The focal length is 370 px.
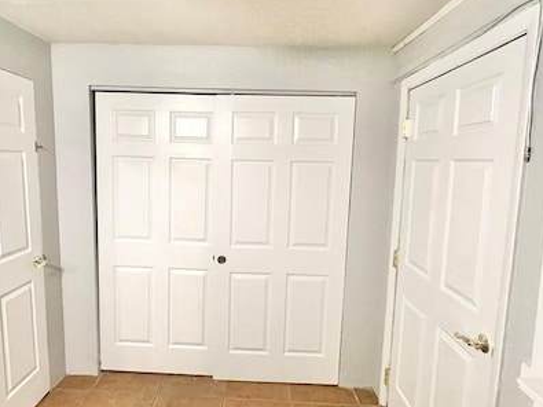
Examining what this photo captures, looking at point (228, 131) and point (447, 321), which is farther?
point (228, 131)

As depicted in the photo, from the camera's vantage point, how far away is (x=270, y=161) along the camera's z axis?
2.40 meters

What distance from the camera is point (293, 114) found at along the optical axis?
2383 mm

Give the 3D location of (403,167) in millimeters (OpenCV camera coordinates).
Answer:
(738, -205, 2202)

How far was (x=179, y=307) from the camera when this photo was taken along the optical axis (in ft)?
8.29

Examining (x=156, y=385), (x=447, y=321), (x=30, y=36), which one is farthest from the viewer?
(x=156, y=385)

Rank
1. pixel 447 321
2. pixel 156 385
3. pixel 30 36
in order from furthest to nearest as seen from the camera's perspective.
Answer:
pixel 156 385
pixel 30 36
pixel 447 321

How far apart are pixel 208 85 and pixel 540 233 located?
1854mm

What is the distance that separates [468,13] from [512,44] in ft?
1.20

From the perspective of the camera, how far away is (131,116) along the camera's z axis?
2.35 metres

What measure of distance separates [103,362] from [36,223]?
1.13 meters

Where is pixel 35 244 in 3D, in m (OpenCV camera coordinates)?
(-1.41, 0.24, 2.09)

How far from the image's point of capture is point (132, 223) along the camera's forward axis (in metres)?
2.45

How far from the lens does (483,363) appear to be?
1.42m

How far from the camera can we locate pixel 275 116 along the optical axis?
7.81 ft

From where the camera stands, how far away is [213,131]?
2376mm

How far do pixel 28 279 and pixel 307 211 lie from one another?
68.0 inches

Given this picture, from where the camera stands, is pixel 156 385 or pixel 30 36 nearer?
pixel 30 36

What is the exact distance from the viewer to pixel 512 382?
1289 mm

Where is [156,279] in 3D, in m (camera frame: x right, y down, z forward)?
(-0.80, 0.53, 2.50)

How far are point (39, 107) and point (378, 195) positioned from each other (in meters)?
2.15

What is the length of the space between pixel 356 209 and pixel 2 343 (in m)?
2.16

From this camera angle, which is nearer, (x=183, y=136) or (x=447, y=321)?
(x=447, y=321)
